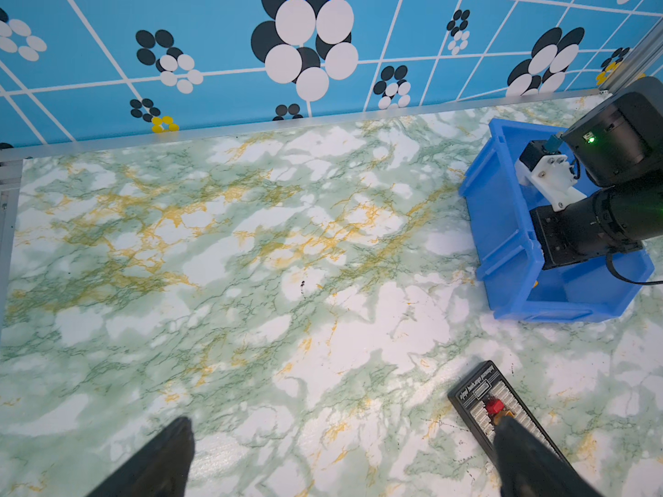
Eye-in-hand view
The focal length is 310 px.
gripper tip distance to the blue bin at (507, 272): 36.2 centimetres
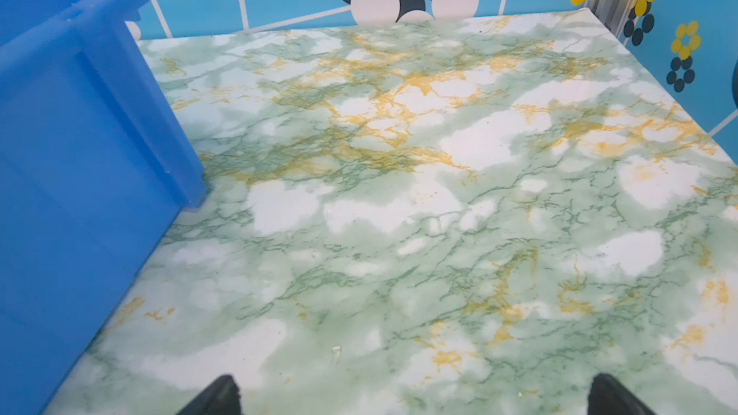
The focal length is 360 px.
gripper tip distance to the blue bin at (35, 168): 15.7 centimetres
